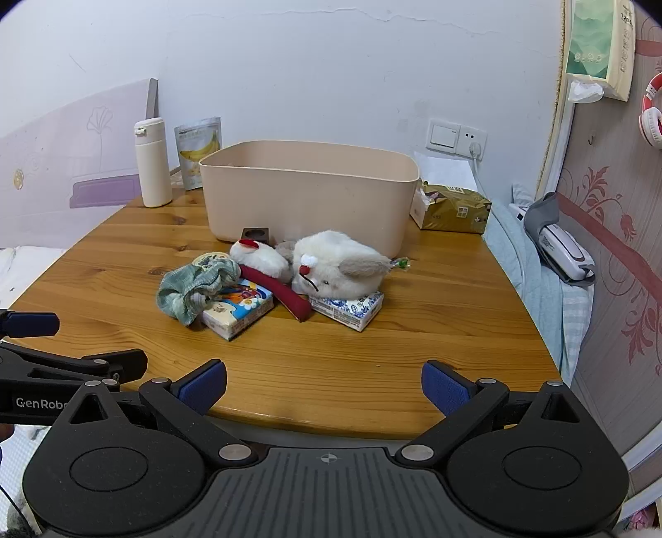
**how far past the point at [142, 490] is the point at [286, 39], depth-wise
Round it.**
Depth difference is 55 cm.

**Depth of the point at [337, 430] from the viewer? Round it.**
It's about 21 cm away.

**i need the depth for the point at [215, 377]
Round it.**
11 cm, roughly.

**How far is the point at [117, 263] from where the picture was taken? Round it.**
Maybe 37 cm.

